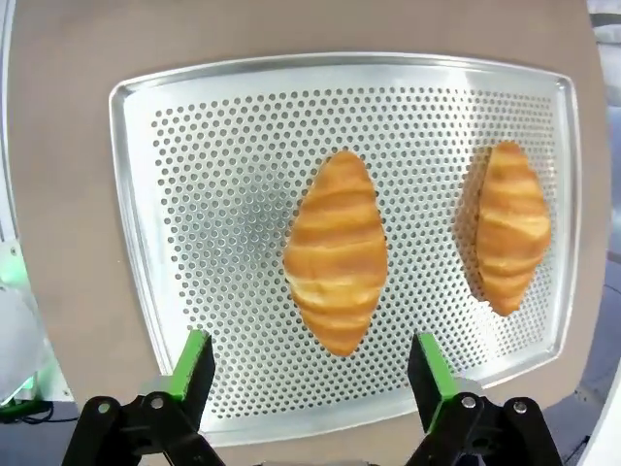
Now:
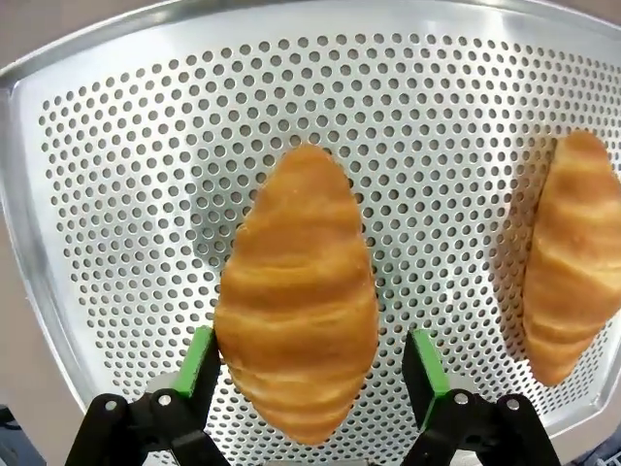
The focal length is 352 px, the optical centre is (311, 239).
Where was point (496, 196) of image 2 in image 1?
[452, 184]
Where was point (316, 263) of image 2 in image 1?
[356, 213]
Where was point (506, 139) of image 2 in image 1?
[458, 149]
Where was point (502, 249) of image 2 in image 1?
[458, 218]
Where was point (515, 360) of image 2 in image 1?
[478, 301]
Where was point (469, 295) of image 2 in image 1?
[439, 249]
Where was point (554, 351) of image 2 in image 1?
[503, 285]
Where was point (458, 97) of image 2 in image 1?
[427, 125]
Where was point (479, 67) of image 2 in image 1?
[440, 105]
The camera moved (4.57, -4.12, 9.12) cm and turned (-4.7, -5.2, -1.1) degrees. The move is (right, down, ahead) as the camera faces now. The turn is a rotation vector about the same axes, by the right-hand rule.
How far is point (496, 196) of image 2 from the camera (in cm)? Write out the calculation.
Same point in image 1: (452, 184)
Lens distortion: too large to triangulate
Estimated depth ~ 15.7 cm
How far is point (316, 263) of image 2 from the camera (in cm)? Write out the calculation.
Same point in image 1: (356, 213)
Lens distortion: small
With the camera's turn undone = (356, 213) rotated by (4.7, 5.2, 1.1) degrees = (390, 184)
Shift in y = 184 - 263 = -79 px
Pixels from centre = 184 - 239 = -55 px
Depth = (focal length * move down - pixels from centre * move ahead) / shift = (352 * (-4.12) - (-55) * 9.12) / (-79) = (-1450.24 - (-501.6)) / (-79) = -948.64 / (-79) = 12.0 cm
